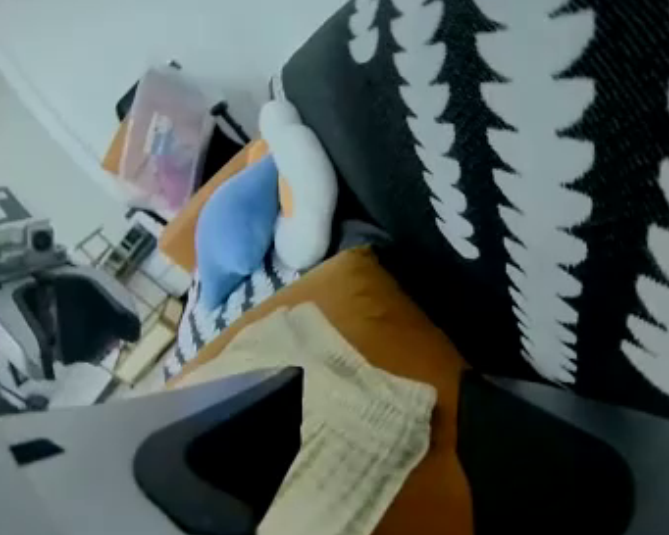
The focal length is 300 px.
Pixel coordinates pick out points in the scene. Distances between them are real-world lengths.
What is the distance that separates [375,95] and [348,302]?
0.171m

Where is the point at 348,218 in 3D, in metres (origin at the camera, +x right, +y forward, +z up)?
(0.021, 0.460, 0.076)

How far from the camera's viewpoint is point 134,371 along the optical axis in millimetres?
1947

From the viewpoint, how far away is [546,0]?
0.050 m

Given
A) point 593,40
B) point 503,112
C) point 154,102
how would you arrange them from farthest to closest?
point 154,102, point 503,112, point 593,40

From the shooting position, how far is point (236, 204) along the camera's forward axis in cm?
54.7

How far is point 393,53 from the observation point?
13.3cm

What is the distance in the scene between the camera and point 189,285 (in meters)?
2.132

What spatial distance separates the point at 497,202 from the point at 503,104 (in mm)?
45

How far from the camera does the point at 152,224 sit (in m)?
1.793

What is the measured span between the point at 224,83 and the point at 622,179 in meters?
1.802

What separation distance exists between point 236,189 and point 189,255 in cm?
54.7

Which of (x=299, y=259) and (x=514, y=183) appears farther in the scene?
(x=299, y=259)

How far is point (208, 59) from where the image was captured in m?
1.343

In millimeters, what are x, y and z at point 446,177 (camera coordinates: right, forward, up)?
(60, 148, 49)

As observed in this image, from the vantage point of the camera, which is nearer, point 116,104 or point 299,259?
point 299,259

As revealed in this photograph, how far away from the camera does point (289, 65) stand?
0.431 metres

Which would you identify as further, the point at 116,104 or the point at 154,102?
the point at 116,104

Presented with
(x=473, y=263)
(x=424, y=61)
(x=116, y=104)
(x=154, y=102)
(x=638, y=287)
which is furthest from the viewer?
(x=116, y=104)

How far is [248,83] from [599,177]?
1726 millimetres

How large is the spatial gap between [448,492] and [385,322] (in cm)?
13.2

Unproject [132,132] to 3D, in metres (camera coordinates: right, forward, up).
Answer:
(-0.825, 1.022, 0.506)

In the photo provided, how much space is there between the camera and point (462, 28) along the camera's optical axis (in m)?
0.083
